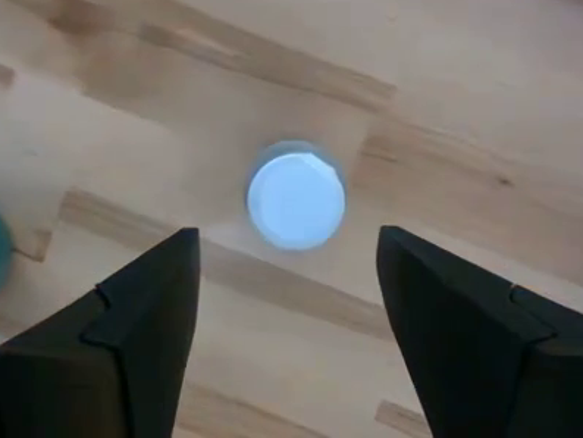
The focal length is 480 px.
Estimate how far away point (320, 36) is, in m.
0.223
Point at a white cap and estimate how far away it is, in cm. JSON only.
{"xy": [297, 190], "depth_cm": 13.0}
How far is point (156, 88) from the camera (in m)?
0.231
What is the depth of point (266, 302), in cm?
23.5
